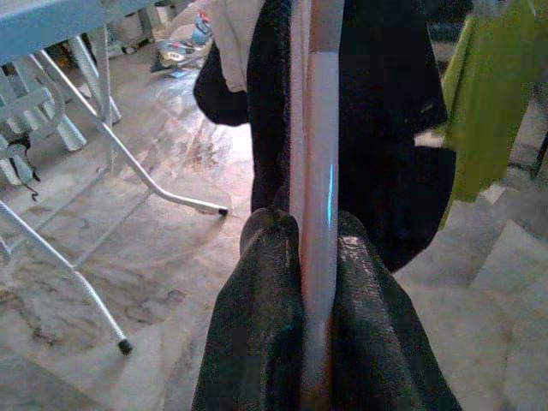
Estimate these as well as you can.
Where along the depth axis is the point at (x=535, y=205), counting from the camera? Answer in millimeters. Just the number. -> 1086
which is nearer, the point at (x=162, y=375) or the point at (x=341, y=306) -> point at (x=341, y=306)
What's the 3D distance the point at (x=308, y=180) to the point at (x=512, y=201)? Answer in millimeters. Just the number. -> 1284
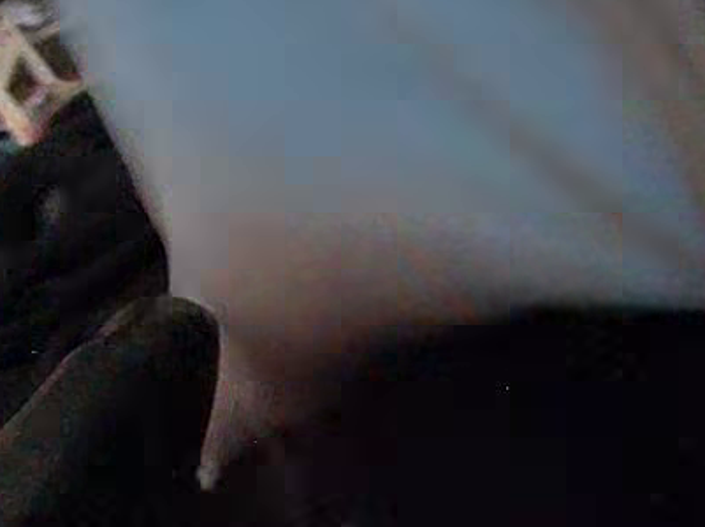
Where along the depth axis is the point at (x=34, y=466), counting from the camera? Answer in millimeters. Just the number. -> 62
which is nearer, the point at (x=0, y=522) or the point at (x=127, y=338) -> point at (x=0, y=522)
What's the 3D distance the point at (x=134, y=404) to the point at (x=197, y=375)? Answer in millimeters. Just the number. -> 15
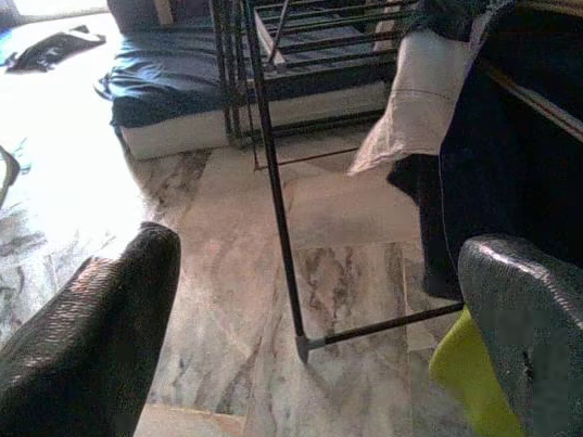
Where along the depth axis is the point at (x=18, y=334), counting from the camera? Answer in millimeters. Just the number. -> 62
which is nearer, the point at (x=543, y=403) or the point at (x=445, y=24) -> point at (x=543, y=403)
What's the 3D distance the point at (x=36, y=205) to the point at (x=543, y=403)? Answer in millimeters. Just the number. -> 1375
